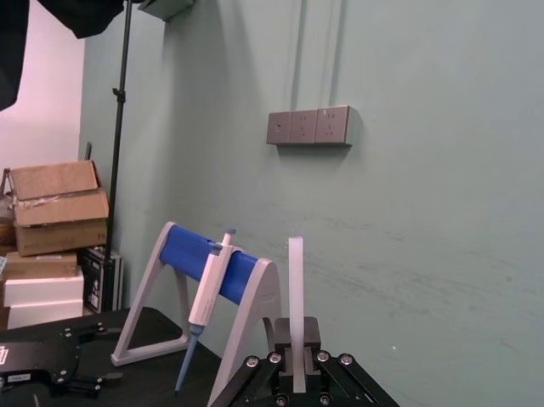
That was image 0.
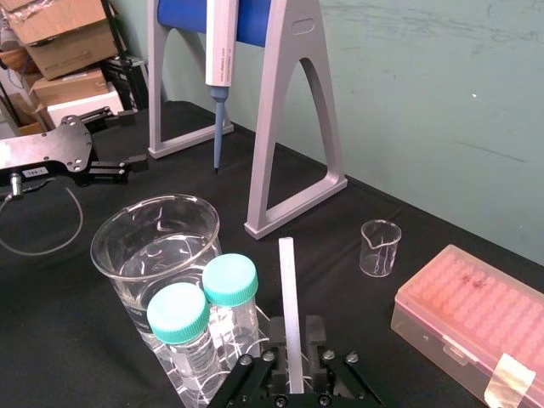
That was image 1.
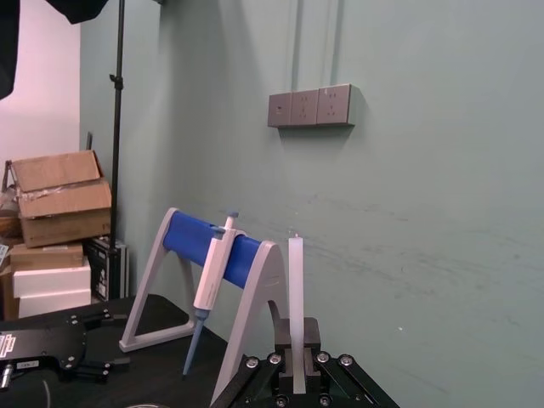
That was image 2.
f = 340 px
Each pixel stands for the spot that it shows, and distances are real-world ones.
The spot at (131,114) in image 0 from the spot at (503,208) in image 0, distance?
Somewhere around 161 cm.
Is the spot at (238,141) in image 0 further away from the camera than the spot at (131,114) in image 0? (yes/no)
no
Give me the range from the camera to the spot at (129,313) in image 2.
The depth is 77 cm.
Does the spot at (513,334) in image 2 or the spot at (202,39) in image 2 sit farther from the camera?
That's the spot at (202,39) in image 2.
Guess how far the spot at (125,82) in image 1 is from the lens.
153 cm, roughly.
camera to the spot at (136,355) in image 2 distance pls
About 62 cm.
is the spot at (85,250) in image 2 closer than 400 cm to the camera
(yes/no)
yes
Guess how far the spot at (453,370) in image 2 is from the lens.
Estimated at 63 cm.
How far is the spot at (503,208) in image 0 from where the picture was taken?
Estimated at 58 cm.
